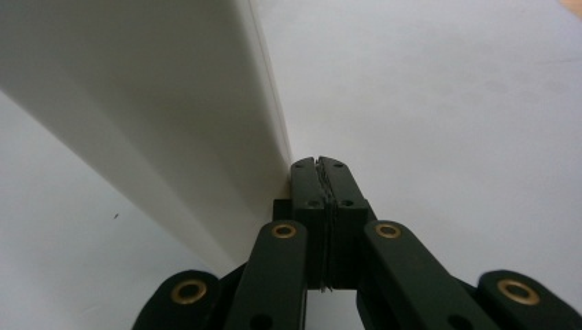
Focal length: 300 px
What's the distance from my viewpoint to the surface at (323, 228)?
Answer: 8.0 cm
Looking at this photo, what's the depth of the surface at (474, 156)?
Answer: 15.2 cm
the depth at the surface at (487, 74)?
Answer: 18.2 cm
Of the two, the surface at (527, 202) and the surface at (383, 234), which one is farther back?
Answer: The surface at (527, 202)
Which of the two, the surface at (290, 257) or the surface at (566, 30), is further from the camera?
Answer: The surface at (566, 30)
